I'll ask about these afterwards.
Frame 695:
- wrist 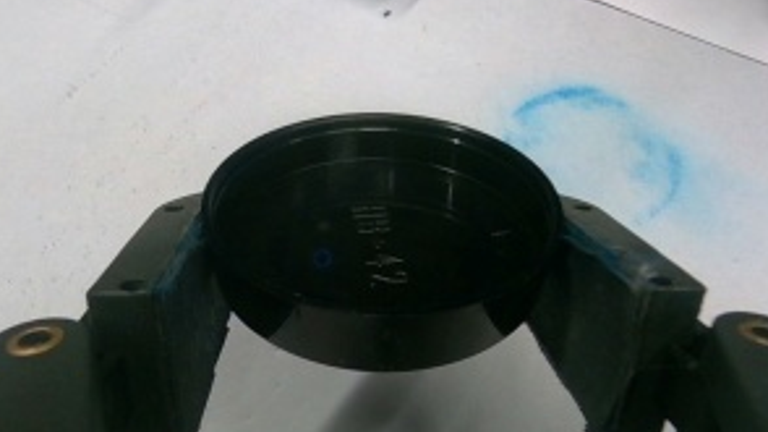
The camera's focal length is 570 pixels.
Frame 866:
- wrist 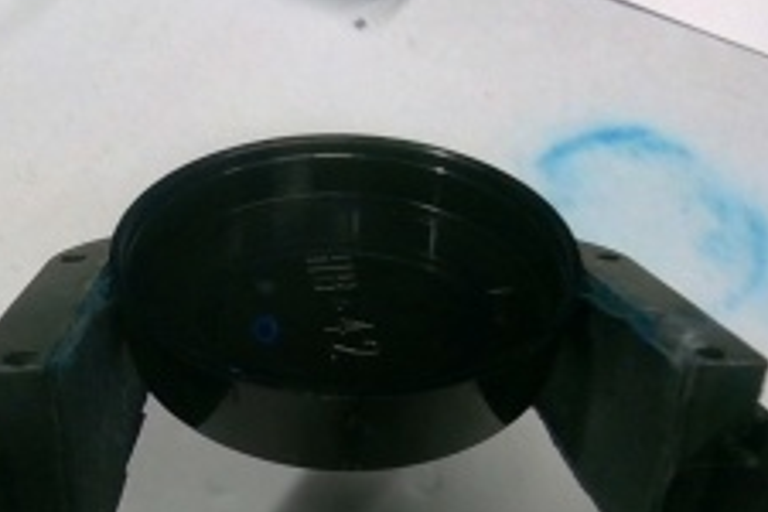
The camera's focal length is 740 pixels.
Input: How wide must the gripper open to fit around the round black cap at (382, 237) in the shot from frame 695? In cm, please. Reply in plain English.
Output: The span of the round black cap at (382, 237) in the shot from frame 695 from edge to edge is 4.9 centimetres.
